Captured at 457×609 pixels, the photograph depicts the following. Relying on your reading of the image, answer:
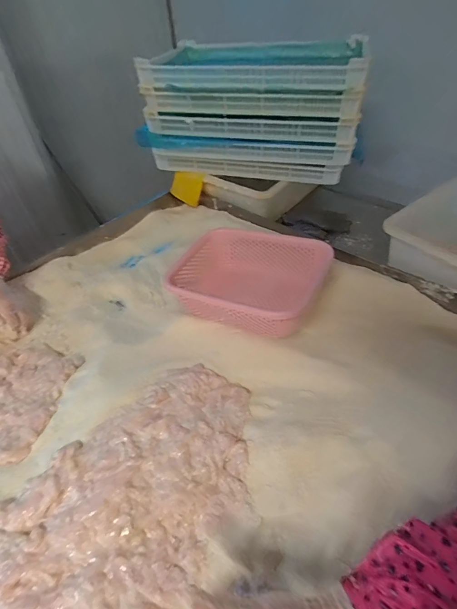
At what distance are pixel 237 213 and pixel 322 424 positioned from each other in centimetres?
70.7

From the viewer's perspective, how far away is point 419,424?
579 millimetres

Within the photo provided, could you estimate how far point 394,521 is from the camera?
485mm

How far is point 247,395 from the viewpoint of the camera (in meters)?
0.632

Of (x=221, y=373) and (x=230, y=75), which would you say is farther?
(x=230, y=75)

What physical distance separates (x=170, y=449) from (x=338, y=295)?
1.635 ft

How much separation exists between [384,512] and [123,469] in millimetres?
385

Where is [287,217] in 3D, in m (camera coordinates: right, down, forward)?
(0.199, -0.294, 1.152)

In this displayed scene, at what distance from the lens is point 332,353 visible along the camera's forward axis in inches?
28.18

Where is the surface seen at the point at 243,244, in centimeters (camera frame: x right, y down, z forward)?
(3.8, -15.2, 86.5)

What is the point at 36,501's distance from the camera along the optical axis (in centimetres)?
47.9

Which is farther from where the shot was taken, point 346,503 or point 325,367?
point 325,367

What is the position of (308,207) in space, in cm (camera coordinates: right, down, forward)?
(26.1, -31.6, 110.7)

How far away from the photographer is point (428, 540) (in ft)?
1.117

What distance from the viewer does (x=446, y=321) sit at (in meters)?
0.762

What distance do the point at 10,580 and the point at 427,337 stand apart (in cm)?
80.1

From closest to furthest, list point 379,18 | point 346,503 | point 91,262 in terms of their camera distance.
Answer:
point 346,503 → point 379,18 → point 91,262

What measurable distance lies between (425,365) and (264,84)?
748mm

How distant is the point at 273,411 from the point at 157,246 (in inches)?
26.53

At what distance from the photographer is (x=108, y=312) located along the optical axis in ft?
2.765

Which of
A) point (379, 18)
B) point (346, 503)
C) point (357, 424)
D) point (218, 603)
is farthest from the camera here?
point (379, 18)

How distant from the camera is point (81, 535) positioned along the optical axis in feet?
1.481

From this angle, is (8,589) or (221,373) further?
(221,373)
